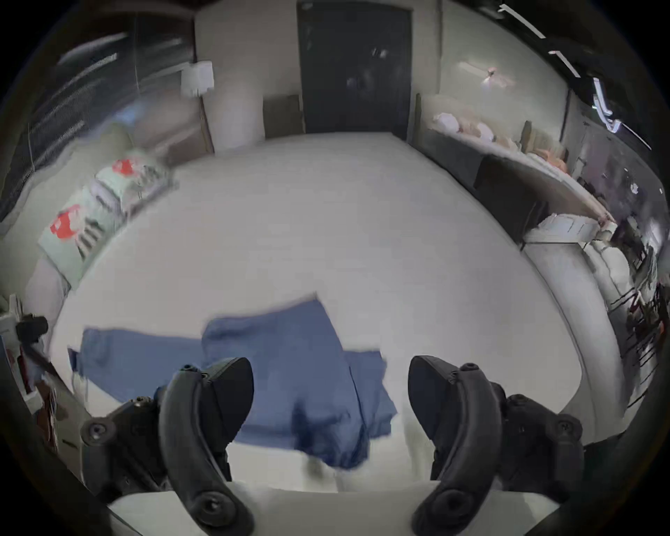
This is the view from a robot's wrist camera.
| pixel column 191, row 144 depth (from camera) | 1653 mm |
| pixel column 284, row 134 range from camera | 1598 mm |
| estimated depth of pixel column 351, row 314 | 264 mm |
